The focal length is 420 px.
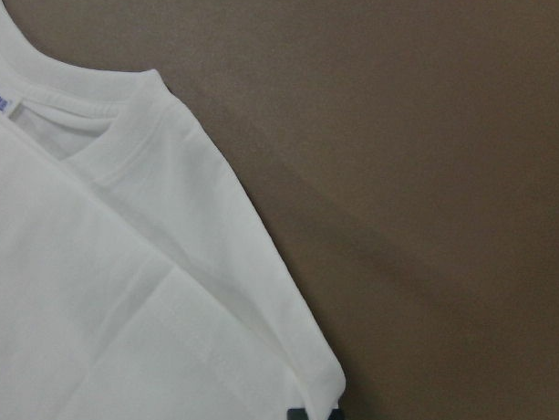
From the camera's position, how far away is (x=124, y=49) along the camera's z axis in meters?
0.23

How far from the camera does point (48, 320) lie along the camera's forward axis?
209 millimetres

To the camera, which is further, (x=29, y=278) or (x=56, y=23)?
(x=56, y=23)

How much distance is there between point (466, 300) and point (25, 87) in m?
0.25

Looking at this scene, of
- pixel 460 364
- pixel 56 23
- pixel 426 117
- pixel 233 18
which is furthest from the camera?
pixel 56 23

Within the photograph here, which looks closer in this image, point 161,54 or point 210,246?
point 210,246

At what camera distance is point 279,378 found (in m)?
0.18

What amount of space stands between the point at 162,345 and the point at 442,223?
0.456ft

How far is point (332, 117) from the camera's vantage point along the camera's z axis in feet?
0.68

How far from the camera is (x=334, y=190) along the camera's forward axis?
0.651 ft

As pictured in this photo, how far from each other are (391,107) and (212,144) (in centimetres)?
9.0

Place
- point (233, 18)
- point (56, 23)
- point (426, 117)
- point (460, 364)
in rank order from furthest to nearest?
point (56, 23)
point (233, 18)
point (426, 117)
point (460, 364)

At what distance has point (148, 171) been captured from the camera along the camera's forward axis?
21.4 cm

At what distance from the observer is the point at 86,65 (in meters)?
0.24

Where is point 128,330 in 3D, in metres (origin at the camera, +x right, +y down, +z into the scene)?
(-0.072, 0.057, 0.201)

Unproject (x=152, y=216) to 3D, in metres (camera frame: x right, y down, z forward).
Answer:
(-0.063, 0.003, 0.209)

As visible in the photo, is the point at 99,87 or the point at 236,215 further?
the point at 99,87

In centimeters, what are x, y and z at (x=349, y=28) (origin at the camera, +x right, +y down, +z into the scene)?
(3.6, -9.2, 21.3)

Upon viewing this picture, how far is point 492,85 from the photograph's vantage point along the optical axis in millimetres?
196

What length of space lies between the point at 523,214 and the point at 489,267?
28 millimetres

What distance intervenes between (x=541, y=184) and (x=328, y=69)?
4.36 inches

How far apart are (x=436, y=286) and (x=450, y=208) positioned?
0.115 feet

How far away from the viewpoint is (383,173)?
19.6 centimetres
